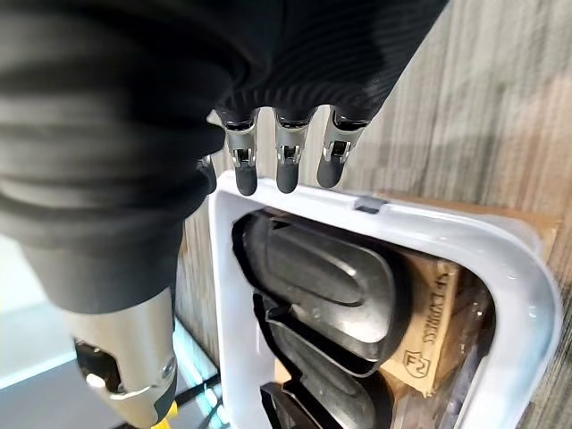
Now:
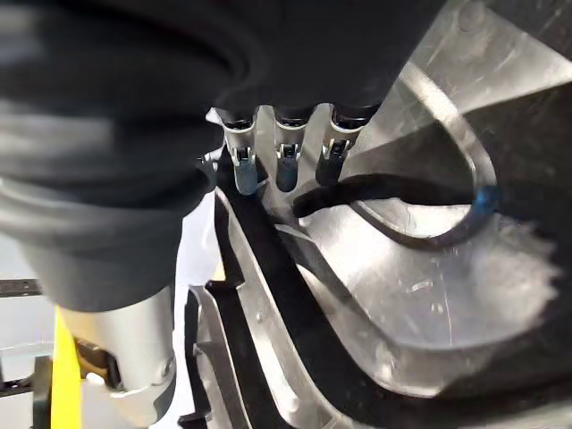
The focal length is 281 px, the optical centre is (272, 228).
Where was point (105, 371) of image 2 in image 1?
on the gripper
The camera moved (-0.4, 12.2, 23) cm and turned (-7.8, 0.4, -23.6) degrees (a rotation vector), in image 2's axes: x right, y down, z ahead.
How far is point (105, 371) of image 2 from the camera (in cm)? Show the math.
Same point in image 1: it moves with the camera, so can't triangulate
Depth ≈ 10.8 cm
